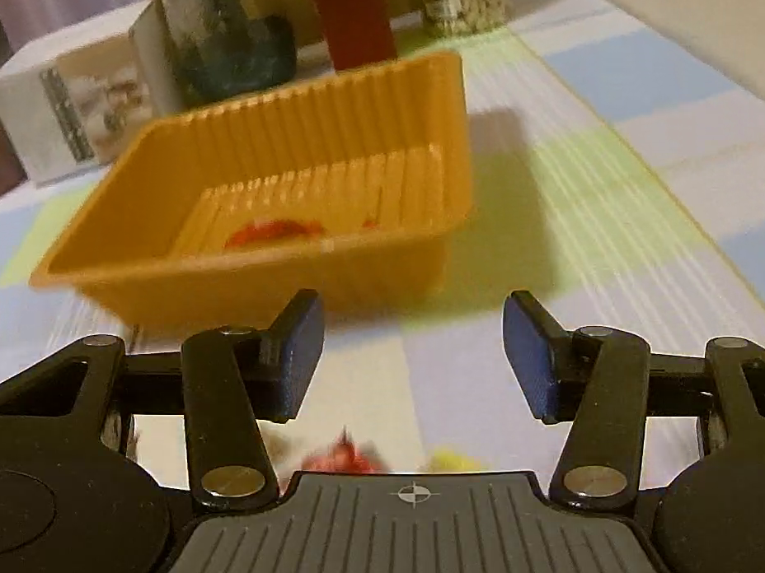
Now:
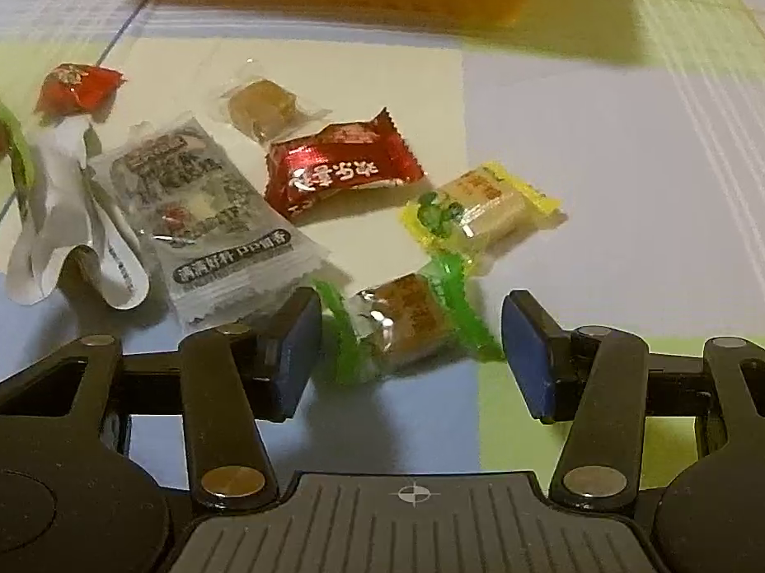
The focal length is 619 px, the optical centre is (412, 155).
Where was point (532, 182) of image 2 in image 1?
[479, 454]
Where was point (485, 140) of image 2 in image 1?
[437, 433]
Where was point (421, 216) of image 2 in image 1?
hidden
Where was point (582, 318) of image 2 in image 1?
hidden
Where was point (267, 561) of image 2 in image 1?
on the gripper
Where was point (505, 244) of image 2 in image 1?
hidden
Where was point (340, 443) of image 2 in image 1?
out of view
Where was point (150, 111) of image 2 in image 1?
[168, 462]
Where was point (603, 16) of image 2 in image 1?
[518, 249]
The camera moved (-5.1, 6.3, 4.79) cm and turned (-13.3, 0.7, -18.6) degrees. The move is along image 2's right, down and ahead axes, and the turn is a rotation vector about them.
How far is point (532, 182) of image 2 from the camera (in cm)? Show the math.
Match in image 1: (479, 454)
Lens distortion: too large to triangulate
Depth ≈ 21.9 cm
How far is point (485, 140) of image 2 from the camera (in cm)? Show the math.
Match in image 1: (437, 433)
Lens distortion: too large to triangulate
Depth ≈ 23.6 cm
